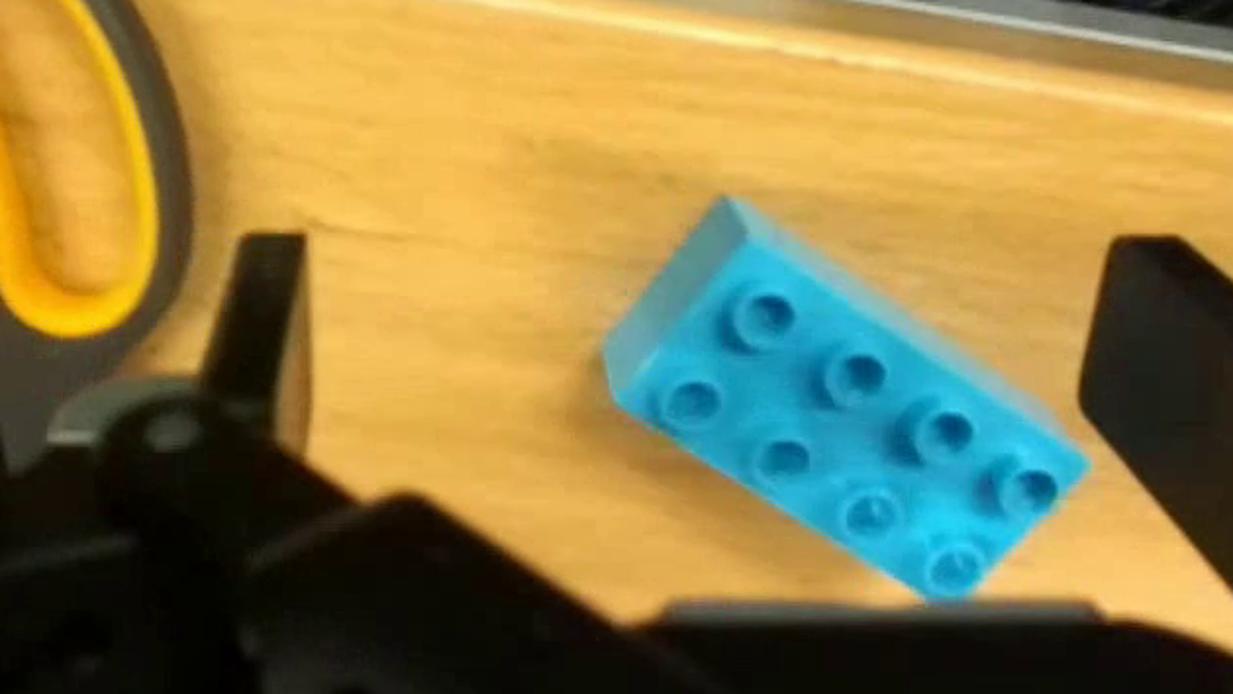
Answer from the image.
(1) Width across the blue block, please.
Solution: 3.5 cm
(2) Could you tell me how long the blue block is in the real world?
Solution: 7.1 cm
(3) distance camera the blue block
Solution: 21.1 cm
(4) Work out how far the scissors is from the camera's viewpoint.
Solution: 21.8 cm
